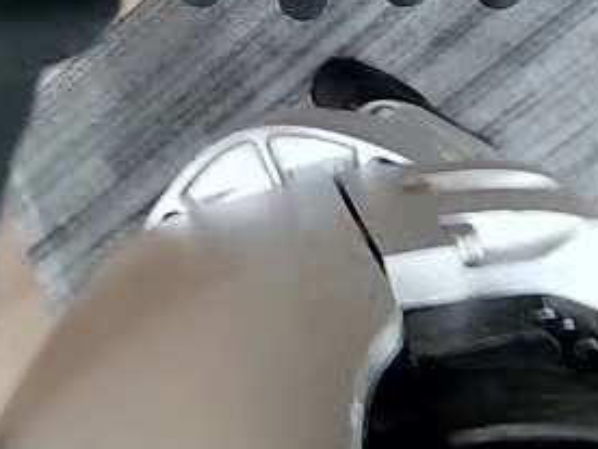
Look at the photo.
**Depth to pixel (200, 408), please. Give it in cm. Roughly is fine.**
11

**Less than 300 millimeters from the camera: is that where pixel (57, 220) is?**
no

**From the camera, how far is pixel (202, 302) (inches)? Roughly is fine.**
5

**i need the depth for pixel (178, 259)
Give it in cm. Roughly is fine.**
13

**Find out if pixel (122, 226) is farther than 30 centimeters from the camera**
yes

